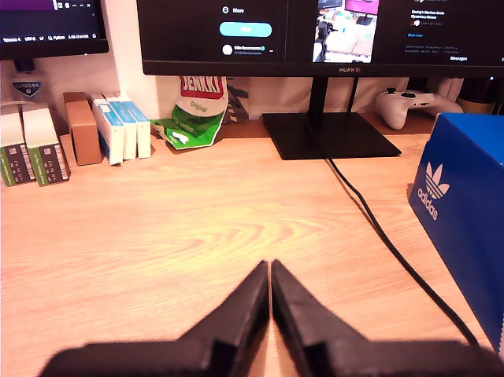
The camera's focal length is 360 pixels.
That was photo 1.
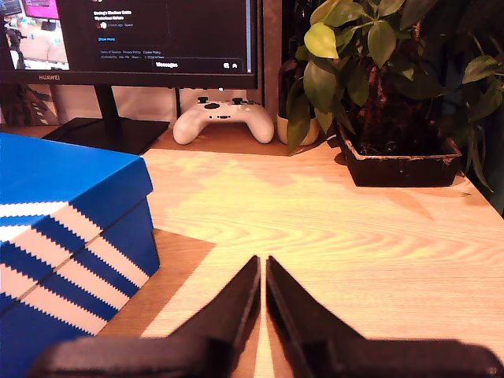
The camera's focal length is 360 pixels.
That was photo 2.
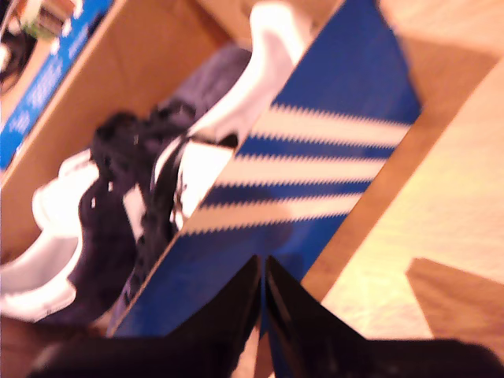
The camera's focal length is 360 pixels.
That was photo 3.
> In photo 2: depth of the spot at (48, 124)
66.2 centimeters
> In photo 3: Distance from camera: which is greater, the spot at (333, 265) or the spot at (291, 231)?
the spot at (333, 265)
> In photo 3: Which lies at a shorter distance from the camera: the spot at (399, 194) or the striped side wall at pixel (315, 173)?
the striped side wall at pixel (315, 173)
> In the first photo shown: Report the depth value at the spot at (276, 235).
36.0 centimeters
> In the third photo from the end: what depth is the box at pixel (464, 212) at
31.0 centimeters
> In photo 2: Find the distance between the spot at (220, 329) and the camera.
8.1 centimeters
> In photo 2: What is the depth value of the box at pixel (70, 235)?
22.2 centimeters
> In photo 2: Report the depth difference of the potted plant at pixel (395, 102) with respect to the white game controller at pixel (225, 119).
-12.1 centimeters
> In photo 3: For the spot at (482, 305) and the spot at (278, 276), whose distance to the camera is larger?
the spot at (482, 305)
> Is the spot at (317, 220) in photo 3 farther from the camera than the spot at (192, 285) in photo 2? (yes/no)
no
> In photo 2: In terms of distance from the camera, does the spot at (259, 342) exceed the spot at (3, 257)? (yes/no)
yes
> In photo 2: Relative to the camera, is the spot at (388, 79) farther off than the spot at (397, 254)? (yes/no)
yes
